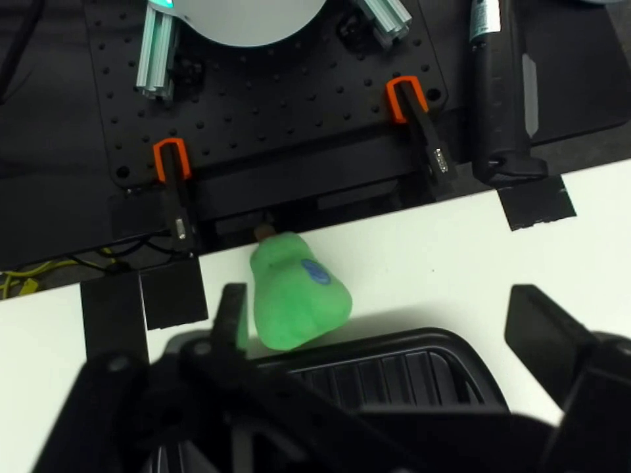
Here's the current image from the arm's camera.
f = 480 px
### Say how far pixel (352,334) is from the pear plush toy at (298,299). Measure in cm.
8.3 centimeters

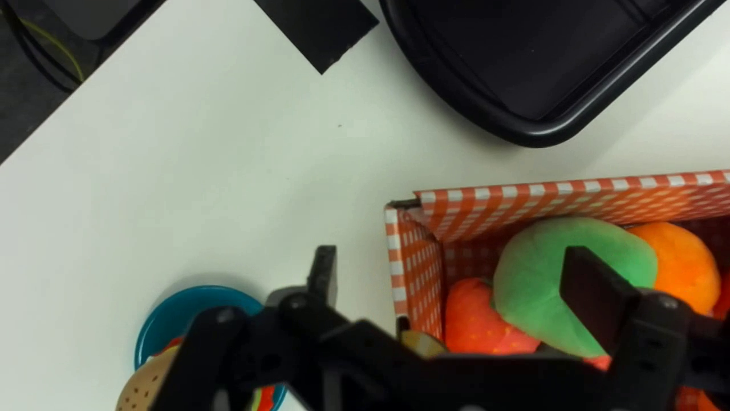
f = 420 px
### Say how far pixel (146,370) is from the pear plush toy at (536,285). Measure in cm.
19.5 centimeters

